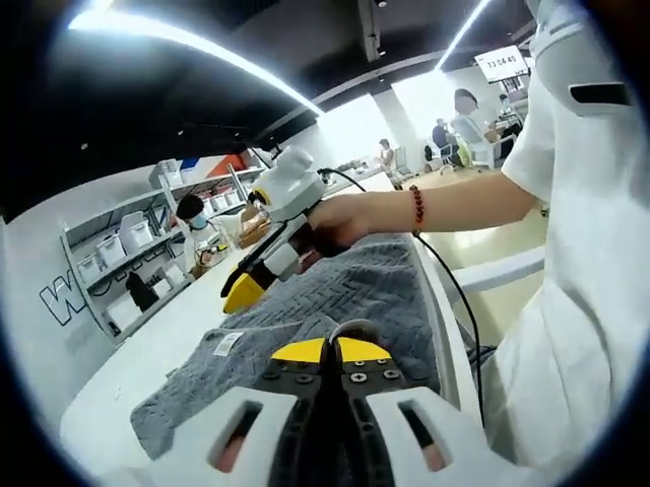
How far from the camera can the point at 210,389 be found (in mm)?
164

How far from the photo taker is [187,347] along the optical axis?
0.989ft

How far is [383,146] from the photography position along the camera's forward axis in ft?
13.617

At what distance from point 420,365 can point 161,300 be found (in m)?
2.367

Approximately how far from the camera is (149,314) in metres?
1.462

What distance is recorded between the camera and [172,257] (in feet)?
7.877

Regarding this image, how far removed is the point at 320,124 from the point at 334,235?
611.5 centimetres

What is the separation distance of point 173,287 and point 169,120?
91.16 inches

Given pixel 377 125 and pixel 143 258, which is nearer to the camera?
pixel 143 258

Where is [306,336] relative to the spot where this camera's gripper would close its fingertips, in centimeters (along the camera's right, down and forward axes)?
(-1.9, 4.0, 7.3)

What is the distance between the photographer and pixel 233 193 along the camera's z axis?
327.5 centimetres

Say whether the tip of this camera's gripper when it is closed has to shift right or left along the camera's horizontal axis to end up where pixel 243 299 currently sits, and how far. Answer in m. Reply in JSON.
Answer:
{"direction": "left", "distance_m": 0.083}

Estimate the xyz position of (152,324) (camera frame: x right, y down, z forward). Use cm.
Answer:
(-73.7, 33.6, 62.9)

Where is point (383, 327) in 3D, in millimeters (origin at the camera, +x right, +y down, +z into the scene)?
(47, 71, 170)

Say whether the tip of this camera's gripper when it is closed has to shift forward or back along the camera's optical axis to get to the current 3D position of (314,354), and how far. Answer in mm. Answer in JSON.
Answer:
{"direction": "back", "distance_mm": 32}

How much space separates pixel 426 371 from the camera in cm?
10.8

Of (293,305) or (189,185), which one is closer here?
(293,305)

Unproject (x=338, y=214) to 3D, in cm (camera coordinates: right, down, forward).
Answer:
(1.2, -3.5, 25.6)

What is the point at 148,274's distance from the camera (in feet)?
6.654

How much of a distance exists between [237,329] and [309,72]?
426.6cm

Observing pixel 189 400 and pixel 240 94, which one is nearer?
pixel 189 400

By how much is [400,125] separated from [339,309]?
6031mm

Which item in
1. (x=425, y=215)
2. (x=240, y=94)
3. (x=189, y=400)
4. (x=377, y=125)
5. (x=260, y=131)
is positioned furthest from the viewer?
(x=377, y=125)

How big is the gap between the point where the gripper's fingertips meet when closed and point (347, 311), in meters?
0.097

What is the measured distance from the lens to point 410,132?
4.916 m

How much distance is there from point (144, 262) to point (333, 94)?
5022mm

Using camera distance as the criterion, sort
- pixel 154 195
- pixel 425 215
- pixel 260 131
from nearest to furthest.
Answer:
pixel 425 215, pixel 154 195, pixel 260 131
